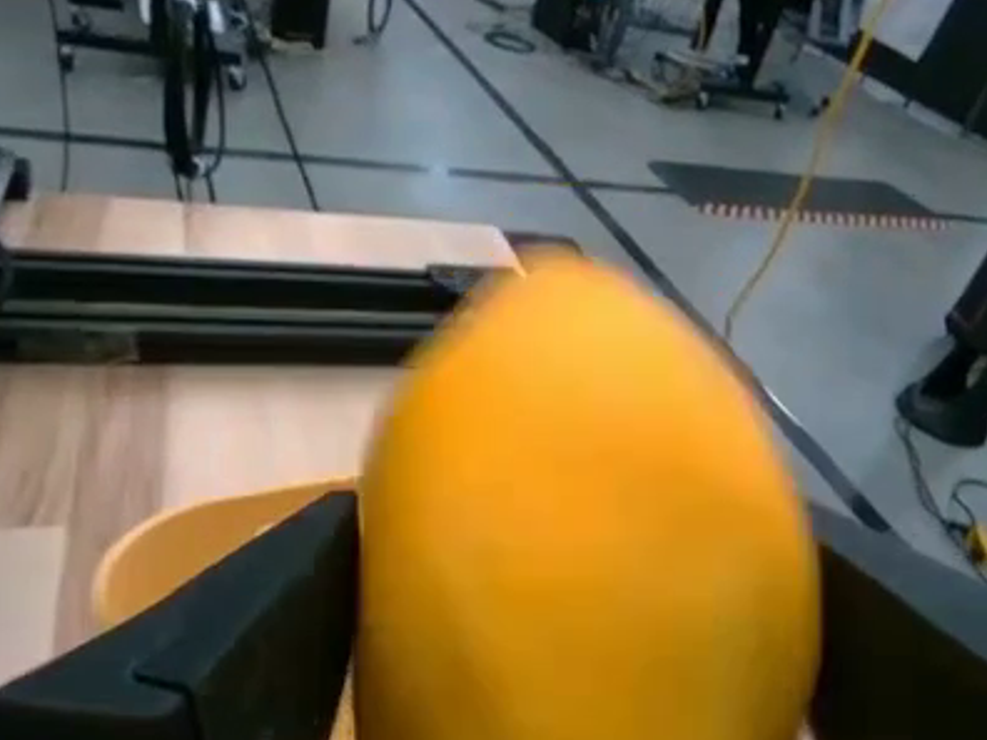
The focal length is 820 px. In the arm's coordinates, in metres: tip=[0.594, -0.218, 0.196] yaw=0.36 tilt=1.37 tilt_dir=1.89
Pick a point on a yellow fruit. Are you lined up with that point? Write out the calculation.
Yellow fruit: at (586, 549)
Spot straight below the gripper: (563, 534)
Error right in the picture ≈ -0.005 m (as if seen from straight overhead; perspective puts the point's pixel right of the landing spot)
Error up in the picture ≈ -0.024 m
Picture right, in the arm's axes = (cos(yaw), sin(yaw)) = (cos(0.36), sin(0.36)) = (0.936, 0.352)
Picture up, in the arm's axes = (-sin(yaw), cos(yaw)) = (-0.352, 0.936)
Move = error right * picture right + error up * picture up = -0.005 * (0.936, 0.352) + (-0.024) * (-0.352, 0.936) = (0.004, -0.024) m
Target = tip + move = (0.594, -0.218) + (0.004, -0.024) = (0.598, -0.242) m
Length of the move = sqrt(0.004^2 + (-0.024)^2) = 0.024 m
Lined up (within 0.02 m)? 0.024 >= 0.02, so no
